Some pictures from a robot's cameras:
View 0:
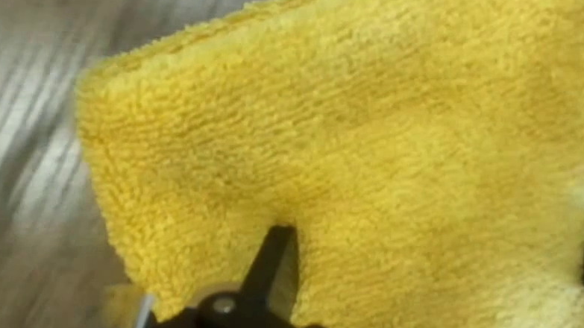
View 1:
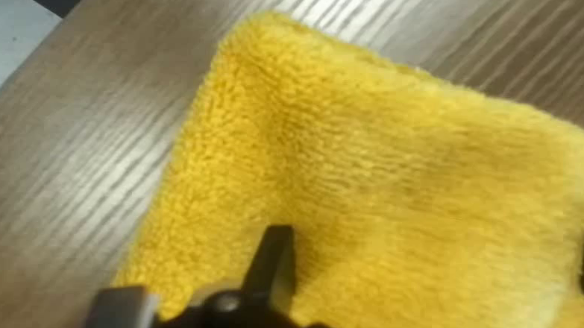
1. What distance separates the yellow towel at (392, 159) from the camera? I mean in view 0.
Roughly 6.0 in from the viewpoint.
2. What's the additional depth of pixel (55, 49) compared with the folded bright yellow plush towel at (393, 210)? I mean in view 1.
Close to 1.0 in.
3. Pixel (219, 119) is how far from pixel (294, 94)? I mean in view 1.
Around 0.9 in, point to point.
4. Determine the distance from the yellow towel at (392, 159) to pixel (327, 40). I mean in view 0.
My estimate is 1.5 in.
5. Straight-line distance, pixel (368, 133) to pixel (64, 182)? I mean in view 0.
Looks like 3.4 in.
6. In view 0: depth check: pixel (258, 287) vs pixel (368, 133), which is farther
Pixel (368, 133) is more distant.
